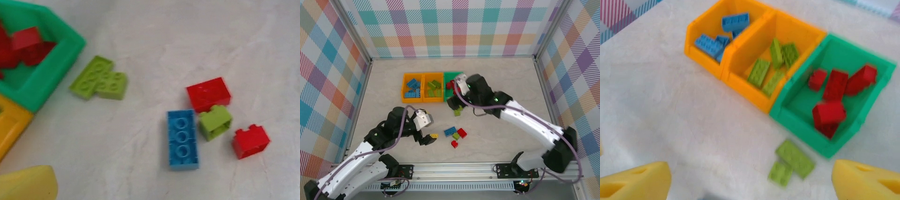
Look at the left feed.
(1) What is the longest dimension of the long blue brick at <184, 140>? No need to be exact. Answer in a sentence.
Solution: Measured end to end, the long blue brick at <184, 140> is approximately 7 cm.
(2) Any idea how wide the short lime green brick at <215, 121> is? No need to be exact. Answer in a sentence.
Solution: The span of the short lime green brick at <215, 121> from edge to edge is 4 cm.
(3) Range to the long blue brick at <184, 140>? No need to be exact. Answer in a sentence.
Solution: The camera sees the long blue brick at <184, 140> at a depth of 27 cm.
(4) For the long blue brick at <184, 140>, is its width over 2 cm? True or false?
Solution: True.
